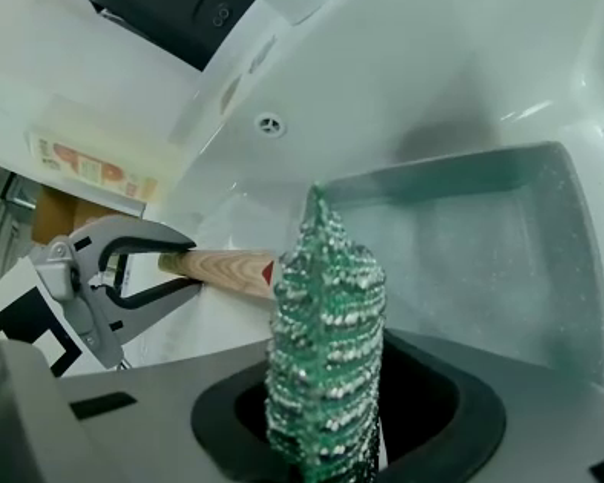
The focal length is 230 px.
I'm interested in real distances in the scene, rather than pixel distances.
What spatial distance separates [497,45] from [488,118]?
0.185 ft

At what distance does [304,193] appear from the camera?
244 mm

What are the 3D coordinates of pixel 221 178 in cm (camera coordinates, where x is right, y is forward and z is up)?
(-9.1, 25.4, 6.8)

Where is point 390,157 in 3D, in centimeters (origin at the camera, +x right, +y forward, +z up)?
(7.4, 18.0, 7.3)

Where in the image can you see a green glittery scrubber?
[325, 336]

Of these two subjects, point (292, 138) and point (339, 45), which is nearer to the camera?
point (339, 45)

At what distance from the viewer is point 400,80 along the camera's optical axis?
0.396 feet

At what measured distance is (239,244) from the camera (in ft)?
0.810

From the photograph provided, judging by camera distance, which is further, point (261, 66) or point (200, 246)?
point (200, 246)

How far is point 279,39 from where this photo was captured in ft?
0.445

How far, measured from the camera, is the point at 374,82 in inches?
5.00

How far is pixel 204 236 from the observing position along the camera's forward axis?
30.1 cm

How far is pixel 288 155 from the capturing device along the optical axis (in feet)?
0.678

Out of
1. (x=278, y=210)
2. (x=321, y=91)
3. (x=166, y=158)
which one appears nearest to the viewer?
(x=321, y=91)

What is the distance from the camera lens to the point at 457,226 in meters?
0.137

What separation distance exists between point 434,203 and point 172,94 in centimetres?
51.5

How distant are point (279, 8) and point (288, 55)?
33 millimetres

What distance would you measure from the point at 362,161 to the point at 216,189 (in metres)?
0.175
